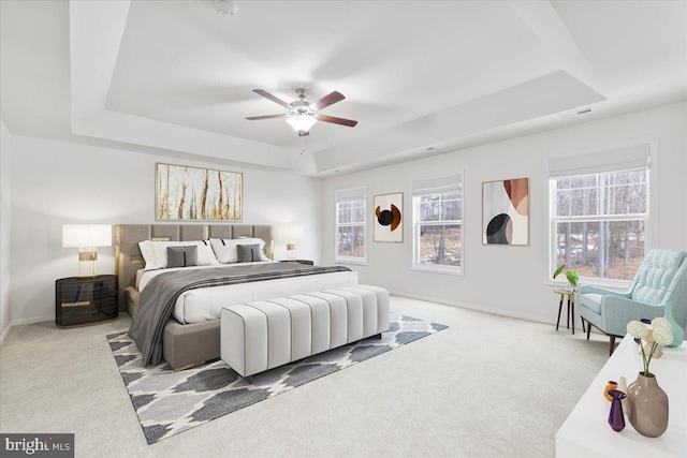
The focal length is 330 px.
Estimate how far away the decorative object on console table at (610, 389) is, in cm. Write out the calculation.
Edge pixels: (616, 381), (607, 400)
Real size ~ 8.8 cm
Apparent size = sqrt((616 - 607)**2 + (400 - 381)**2) = 21 px
Distance = focal length * real size / apparent size = 330 * 8.8 / 21 = 138.3 cm
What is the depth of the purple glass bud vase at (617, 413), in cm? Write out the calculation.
Edge pixels: (616, 389), (616, 431)
Real size ~ 15.1 cm
Apparent size = 431 - 389 = 42 px
Distance = focal length * real size / apparent size = 330 * 15.1 / 42 = 118.6 cm
